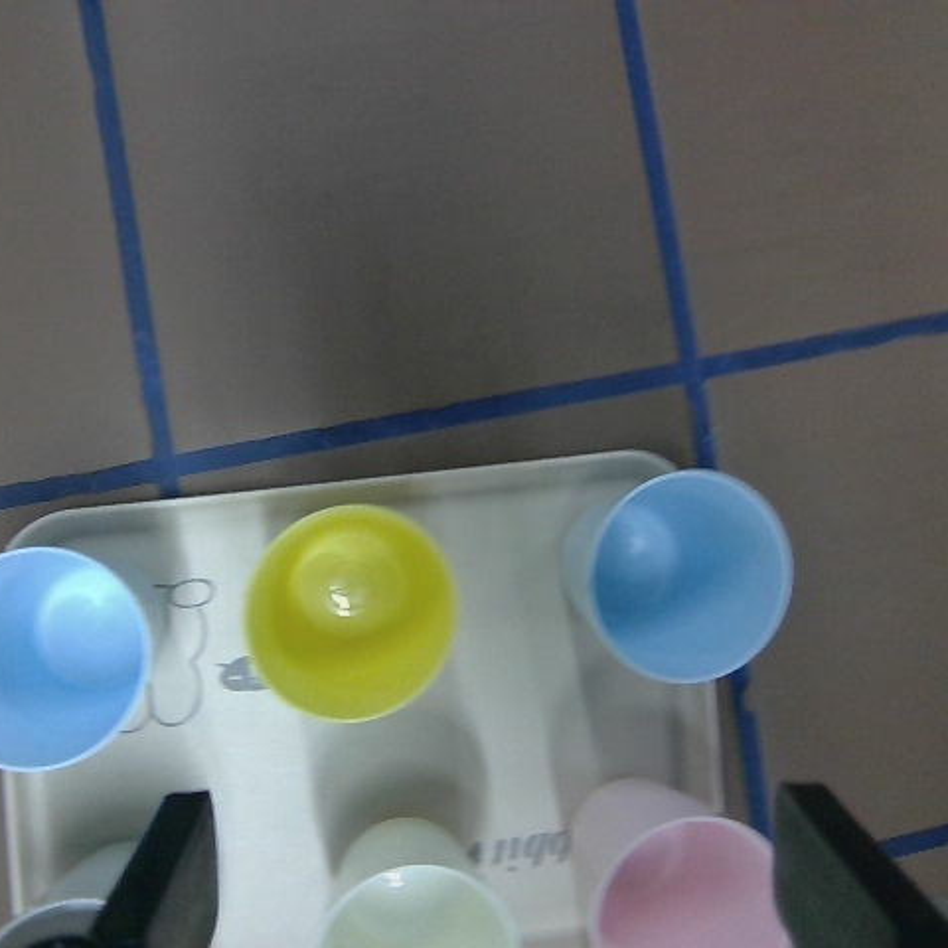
gripper line to the IKEA cup at (670, 873), vertical (wrist cam): 13 centimetres down
the tray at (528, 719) distance along gripper axis: 25 centimetres
L/R of the IKEA cup at (670, 873) w.r.t. gripper: right
fingertips → the light-blue cup at (32, 656): 28 centimetres
the tray horizontal side vs hand: right
